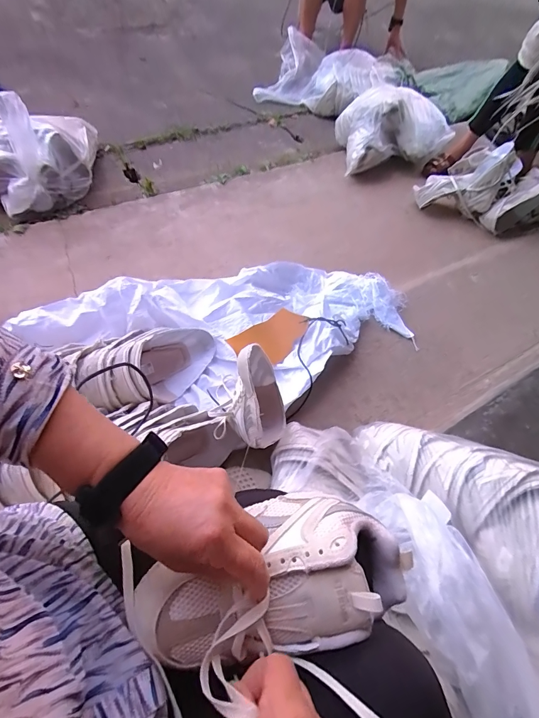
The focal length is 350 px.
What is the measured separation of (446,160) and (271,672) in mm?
1821

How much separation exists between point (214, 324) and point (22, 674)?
769 mm

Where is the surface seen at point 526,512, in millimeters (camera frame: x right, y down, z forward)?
(380, 226, 531)

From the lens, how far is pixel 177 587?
0.946 ft

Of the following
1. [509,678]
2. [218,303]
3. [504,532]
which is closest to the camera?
[509,678]

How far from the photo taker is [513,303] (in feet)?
3.703

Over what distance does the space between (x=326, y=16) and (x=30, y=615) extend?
294.1 cm

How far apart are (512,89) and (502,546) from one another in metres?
1.535

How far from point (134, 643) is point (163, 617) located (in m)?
0.024

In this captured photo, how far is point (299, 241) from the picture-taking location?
3.818ft

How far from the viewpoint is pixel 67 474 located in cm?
25.0

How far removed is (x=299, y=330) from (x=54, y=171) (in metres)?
0.918

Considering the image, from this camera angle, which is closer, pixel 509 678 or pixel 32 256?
pixel 509 678

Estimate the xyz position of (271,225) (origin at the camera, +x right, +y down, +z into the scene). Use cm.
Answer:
(0.6, -46.2, 121.3)

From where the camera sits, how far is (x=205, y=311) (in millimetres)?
973

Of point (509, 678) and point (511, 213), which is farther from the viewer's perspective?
point (511, 213)

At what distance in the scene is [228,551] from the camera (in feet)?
0.804

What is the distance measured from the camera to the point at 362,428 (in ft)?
2.444

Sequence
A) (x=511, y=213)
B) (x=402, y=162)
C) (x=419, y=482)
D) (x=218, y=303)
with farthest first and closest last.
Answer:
(x=402, y=162) → (x=511, y=213) → (x=218, y=303) → (x=419, y=482)

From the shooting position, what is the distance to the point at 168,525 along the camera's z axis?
0.249 metres

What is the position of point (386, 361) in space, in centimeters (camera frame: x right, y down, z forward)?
(31.0, 0.6, 94.3)

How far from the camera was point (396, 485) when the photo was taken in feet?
2.086

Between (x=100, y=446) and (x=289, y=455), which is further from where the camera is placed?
(x=289, y=455)
